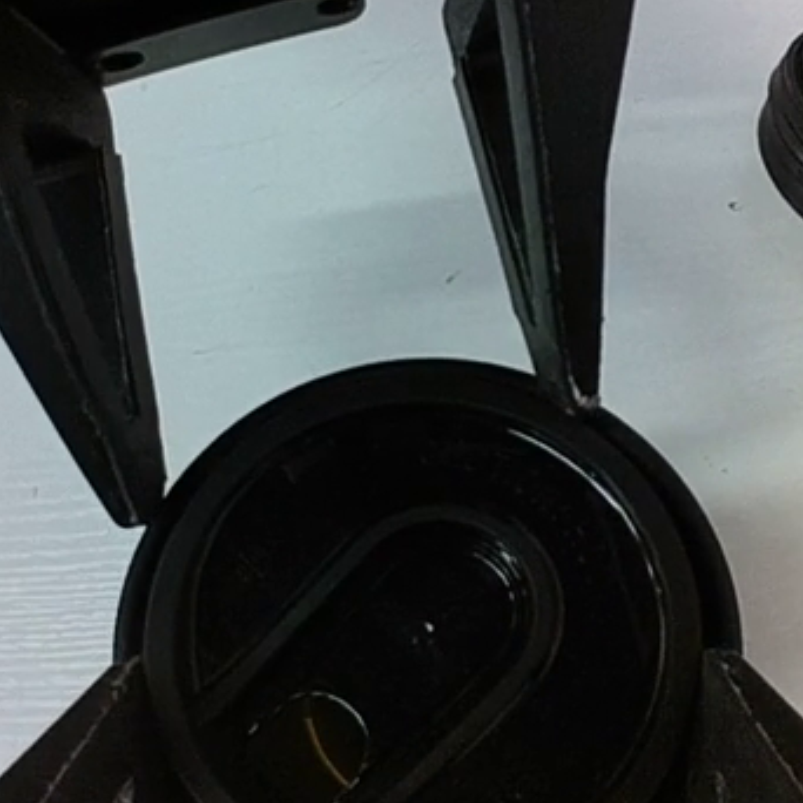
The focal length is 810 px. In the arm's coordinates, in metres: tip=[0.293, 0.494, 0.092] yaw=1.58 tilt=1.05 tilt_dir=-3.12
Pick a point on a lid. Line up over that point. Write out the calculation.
Lid: at (421, 628)
Where the gripper would land: (424, 712)
Gap right in the picture: about 0.000 m
Gap up in the picture: about 0.012 m
Picture right, in the arm's axes = (cos(yaw), sin(yaw)) = (cos(1.58), sin(1.58)) = (-0.009, 1.000)
Picture up, in the arm's axes = (-sin(yaw), cos(yaw)) = (-1.000, -0.009)
Move = gap right * picture right + gap up * picture up = 0.000 * (-0.009, 1.000) + 0.012 * (-1.000, -0.009) = (-0.012, 0.000) m
New position = tip + move = (0.293, 0.494) + (-0.012, 0.000) = (0.281, 0.494) m
Distance to move = sqrt((-0.012)^2 + 0.000^2) = 0.012 m
Lined up before moving (within 0.02 m)? 0.012 < 0.02, so yes
